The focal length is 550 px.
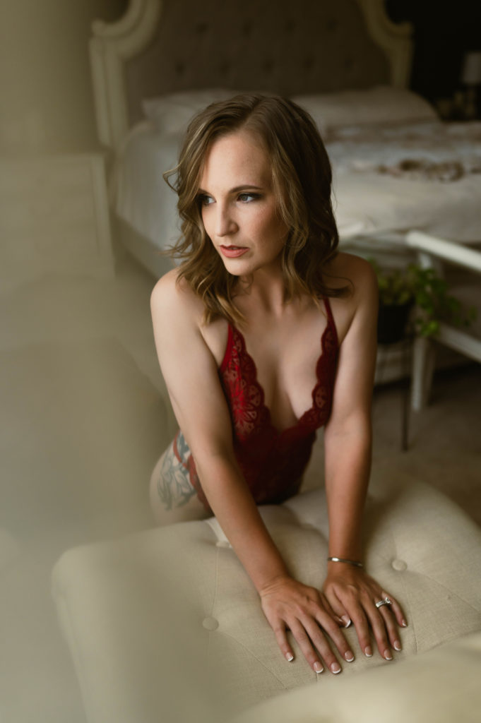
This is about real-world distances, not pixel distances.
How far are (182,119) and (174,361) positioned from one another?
66.4 inches

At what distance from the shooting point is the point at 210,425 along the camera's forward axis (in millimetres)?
607

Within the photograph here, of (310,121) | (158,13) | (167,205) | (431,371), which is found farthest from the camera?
(158,13)

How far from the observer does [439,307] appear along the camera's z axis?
136cm

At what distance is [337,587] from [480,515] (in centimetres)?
78

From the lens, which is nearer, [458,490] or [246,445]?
[246,445]

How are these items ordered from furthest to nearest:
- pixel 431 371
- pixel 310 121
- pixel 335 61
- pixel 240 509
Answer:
pixel 335 61
pixel 431 371
pixel 240 509
pixel 310 121

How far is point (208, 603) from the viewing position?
0.51 m

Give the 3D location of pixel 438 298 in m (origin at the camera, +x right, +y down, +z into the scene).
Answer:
(0.48, -0.15, 1.33)

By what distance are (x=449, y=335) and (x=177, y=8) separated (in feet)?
5.41

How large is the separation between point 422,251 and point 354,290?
756 mm

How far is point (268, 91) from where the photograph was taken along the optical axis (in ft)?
8.23

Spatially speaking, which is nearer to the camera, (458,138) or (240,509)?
(240,509)

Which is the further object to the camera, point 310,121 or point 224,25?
point 224,25

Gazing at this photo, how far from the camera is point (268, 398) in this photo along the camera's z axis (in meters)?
0.65

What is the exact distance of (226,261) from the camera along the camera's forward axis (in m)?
0.49

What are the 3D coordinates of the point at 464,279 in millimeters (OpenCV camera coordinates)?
(622, -229, 1525)

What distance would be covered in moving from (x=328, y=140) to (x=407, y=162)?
42 centimetres

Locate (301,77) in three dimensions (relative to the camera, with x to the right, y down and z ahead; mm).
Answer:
(284, -1329, 2566)

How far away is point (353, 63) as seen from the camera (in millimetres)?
2723

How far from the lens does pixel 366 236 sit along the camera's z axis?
4.48 ft

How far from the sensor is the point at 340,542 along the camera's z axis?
585 millimetres

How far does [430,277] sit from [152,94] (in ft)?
4.92
